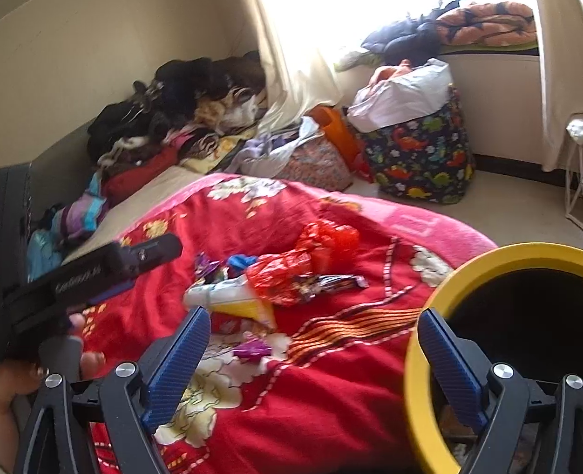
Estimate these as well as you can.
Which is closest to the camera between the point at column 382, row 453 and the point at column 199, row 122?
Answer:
The point at column 382, row 453
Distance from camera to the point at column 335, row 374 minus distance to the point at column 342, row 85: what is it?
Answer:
-55.5 in
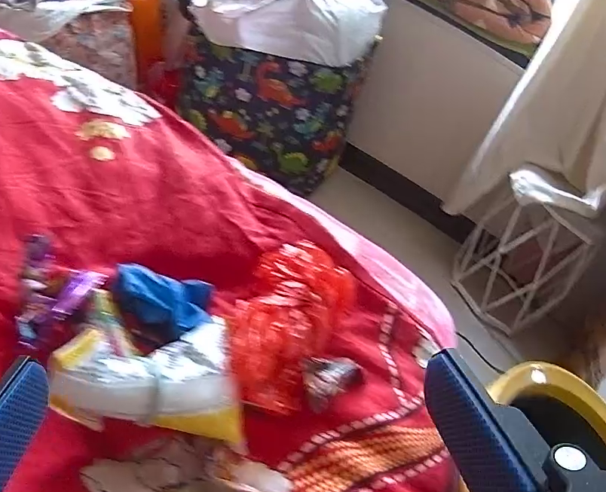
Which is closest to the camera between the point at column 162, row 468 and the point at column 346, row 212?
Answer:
The point at column 162, row 468
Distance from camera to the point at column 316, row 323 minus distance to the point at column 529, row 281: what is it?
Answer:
-41.8 in
